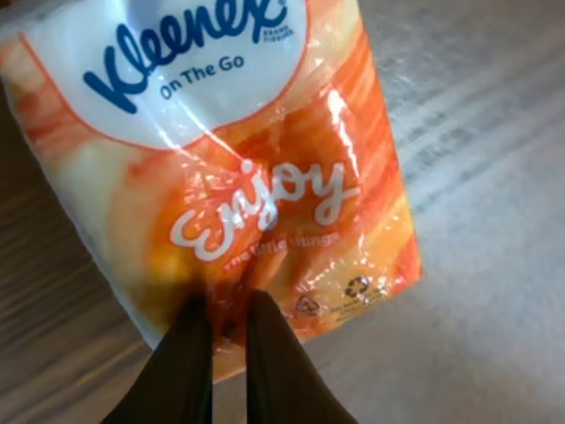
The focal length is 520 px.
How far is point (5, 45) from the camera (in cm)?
6.2
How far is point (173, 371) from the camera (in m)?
0.066
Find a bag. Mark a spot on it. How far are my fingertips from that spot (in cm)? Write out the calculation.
Where the fingertips would meet: pixel (225, 321), depth ≈ 9.5 cm
Bag: pixel (178, 53), depth ≈ 6.8 cm
Forward = object depth − fingertip depth = 6.8 − 9.5 = -2.7 cm
Right of the fingertips ≈ -0.6 cm
Down from the fingertips ≈ -4.5 cm
Distance = √(forward² + right² + down²) = √((-2.7)² + (-0.6)² + (-4.5)²) = 5.3 cm
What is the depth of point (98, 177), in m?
0.070
